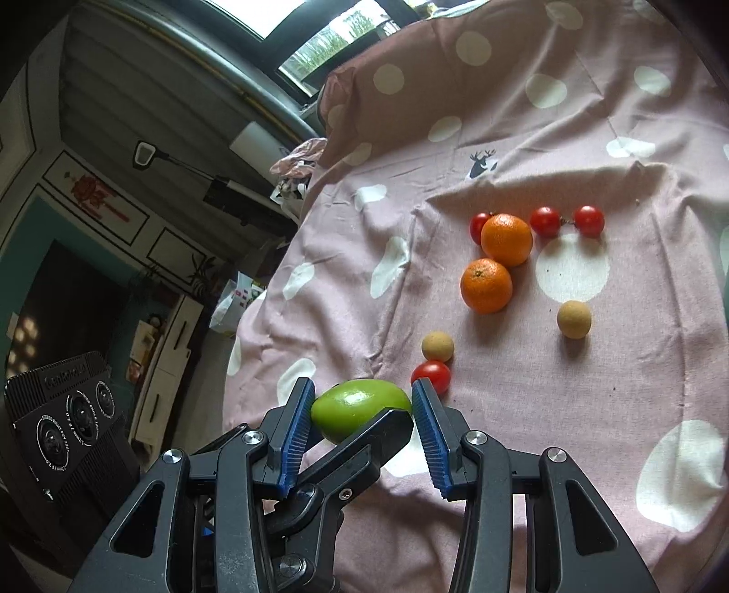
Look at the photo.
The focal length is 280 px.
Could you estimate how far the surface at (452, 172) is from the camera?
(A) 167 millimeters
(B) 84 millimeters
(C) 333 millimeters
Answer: (C)
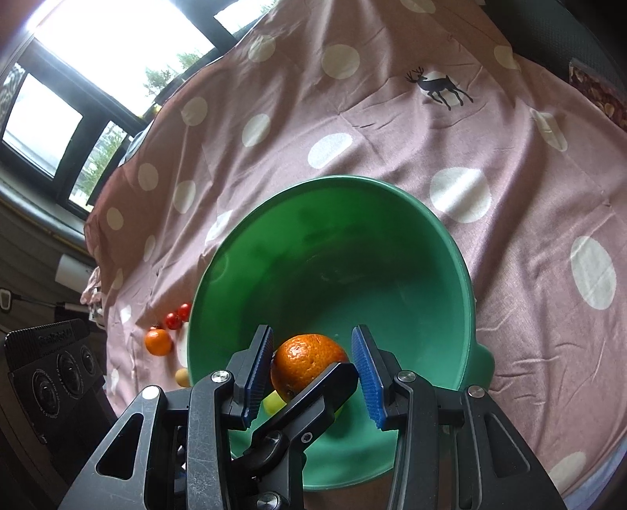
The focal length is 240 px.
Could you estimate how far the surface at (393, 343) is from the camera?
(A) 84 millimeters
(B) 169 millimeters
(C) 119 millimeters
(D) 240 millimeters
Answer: (B)
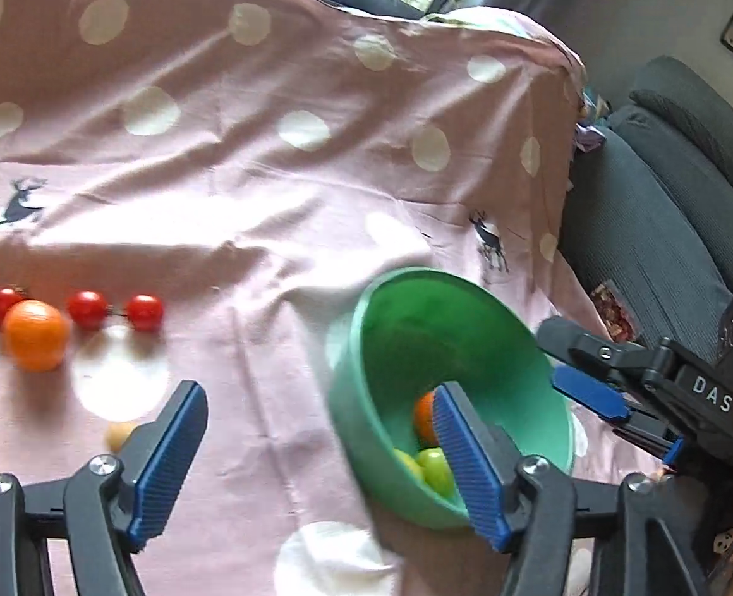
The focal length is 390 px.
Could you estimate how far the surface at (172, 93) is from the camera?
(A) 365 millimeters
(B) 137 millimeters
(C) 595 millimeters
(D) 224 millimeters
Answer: (A)
